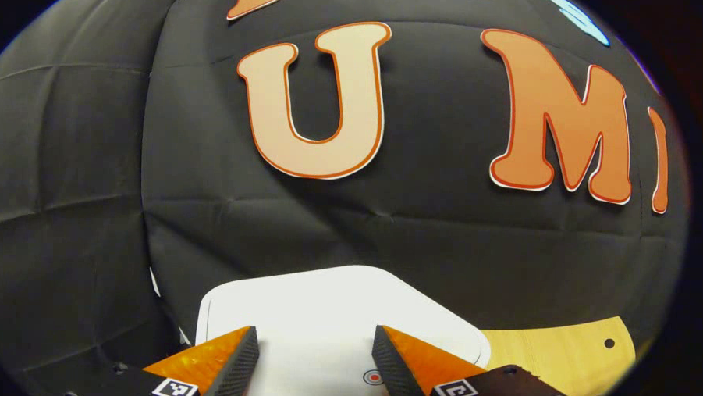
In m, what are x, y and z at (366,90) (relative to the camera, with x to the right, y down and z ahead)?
(0.031, -0.209, 0.391)

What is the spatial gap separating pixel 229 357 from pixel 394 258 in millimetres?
395

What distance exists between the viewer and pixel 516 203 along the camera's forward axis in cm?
36.6

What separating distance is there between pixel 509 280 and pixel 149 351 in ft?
3.214

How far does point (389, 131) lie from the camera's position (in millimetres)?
402

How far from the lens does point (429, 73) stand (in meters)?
0.361

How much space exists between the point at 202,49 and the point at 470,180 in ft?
2.387

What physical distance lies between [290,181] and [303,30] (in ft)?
1.227

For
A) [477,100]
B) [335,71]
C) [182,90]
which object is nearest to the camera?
[477,100]

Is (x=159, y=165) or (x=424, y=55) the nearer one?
(x=424, y=55)

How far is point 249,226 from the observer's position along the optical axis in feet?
1.680

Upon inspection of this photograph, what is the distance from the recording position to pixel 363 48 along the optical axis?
1.195 feet

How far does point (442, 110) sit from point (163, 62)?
73.7cm

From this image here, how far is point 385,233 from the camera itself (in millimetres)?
445

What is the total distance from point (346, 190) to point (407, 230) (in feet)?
0.448

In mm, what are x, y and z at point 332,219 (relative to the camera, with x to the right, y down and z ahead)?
(-35, 46, 470)

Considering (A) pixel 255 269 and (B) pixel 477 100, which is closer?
(B) pixel 477 100

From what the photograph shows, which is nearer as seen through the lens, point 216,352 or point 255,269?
point 216,352

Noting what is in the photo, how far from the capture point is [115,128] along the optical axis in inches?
15.58

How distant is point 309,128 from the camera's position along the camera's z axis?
1.451 feet

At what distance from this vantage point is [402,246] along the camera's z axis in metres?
0.442

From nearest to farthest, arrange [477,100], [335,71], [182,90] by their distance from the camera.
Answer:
[477,100] → [335,71] → [182,90]

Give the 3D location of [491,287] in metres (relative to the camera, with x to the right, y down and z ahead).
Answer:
(0.293, 0.196, 0.417)
